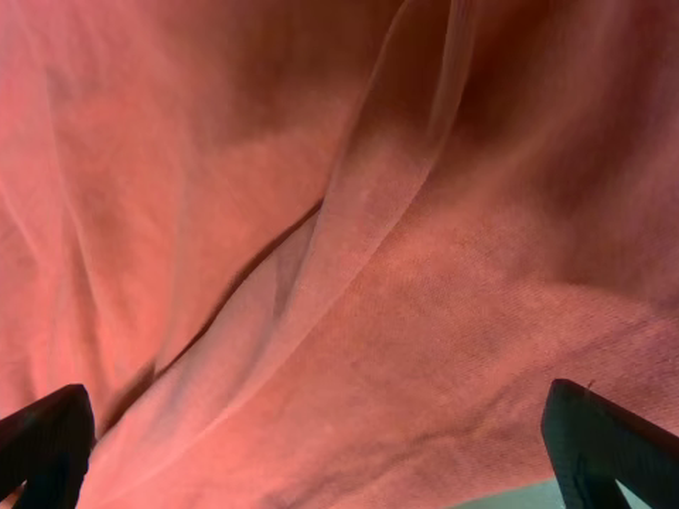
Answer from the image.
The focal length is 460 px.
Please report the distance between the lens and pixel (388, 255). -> 143 mm or so.
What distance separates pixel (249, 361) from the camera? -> It's 171 mm away.
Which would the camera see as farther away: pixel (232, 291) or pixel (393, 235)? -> It would be pixel (232, 291).
